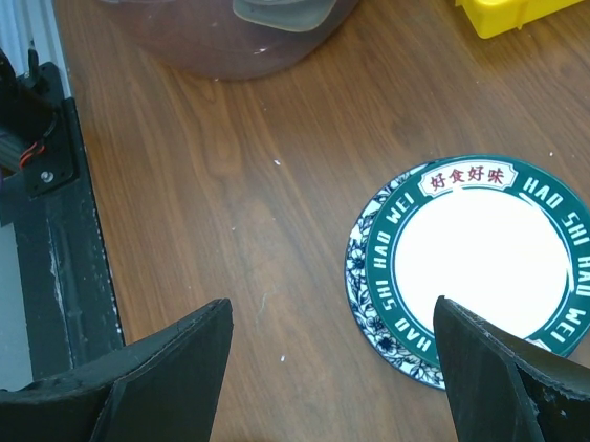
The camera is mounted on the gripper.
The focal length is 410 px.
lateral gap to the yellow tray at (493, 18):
Right: 15.9 centimetres
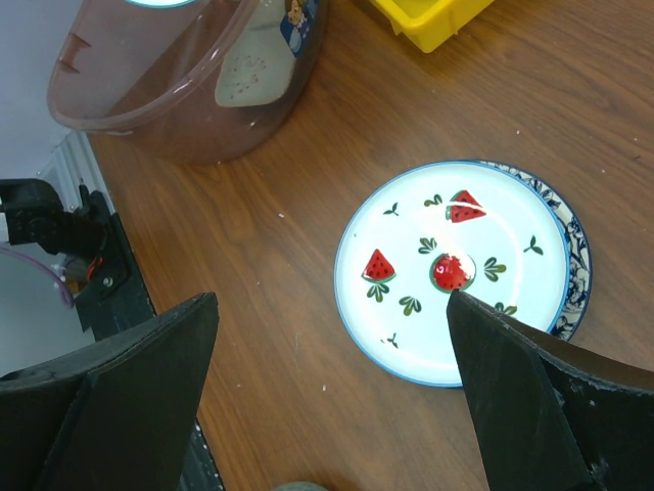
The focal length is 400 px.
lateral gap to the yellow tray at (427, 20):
Right: 9.8 centimetres
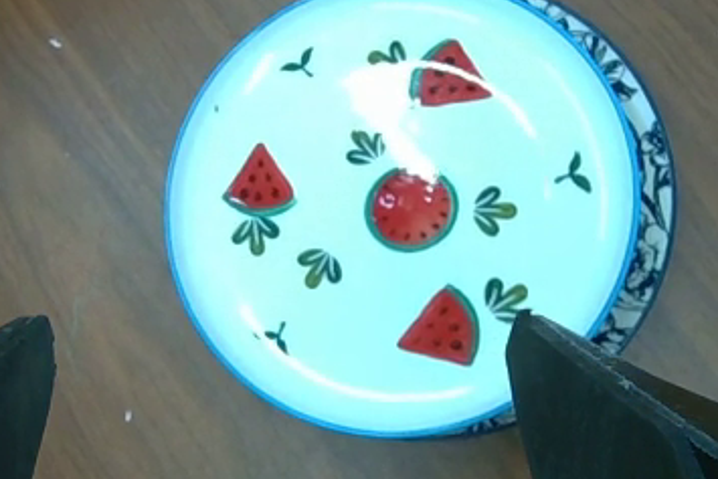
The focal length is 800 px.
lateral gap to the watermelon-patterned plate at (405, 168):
Right: 5.5 centimetres
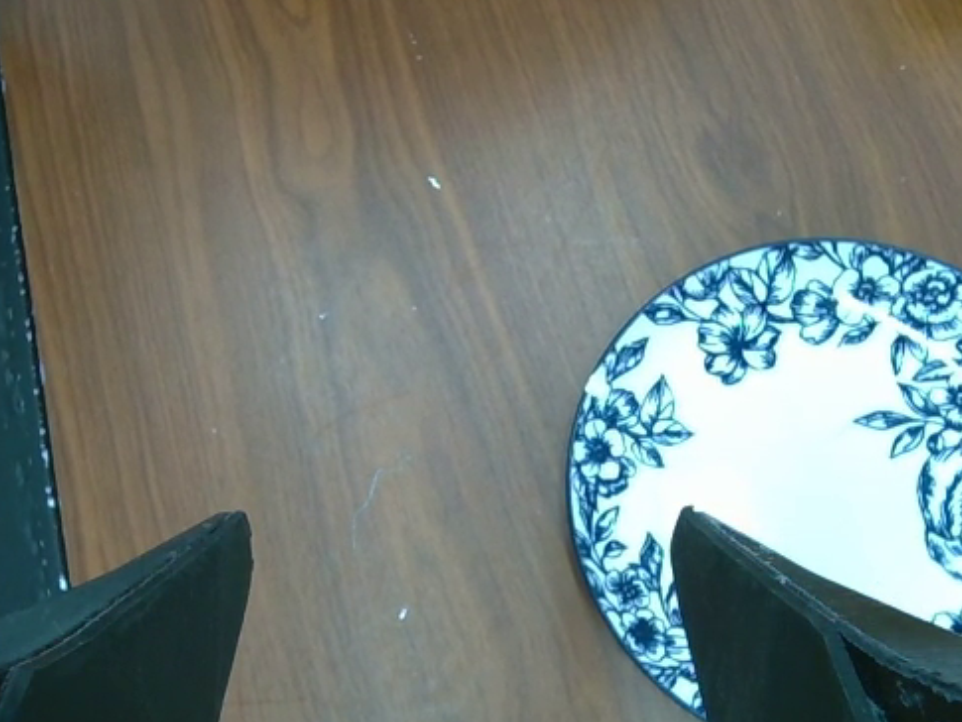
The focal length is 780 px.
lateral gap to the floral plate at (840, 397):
Right: 16.1 centimetres
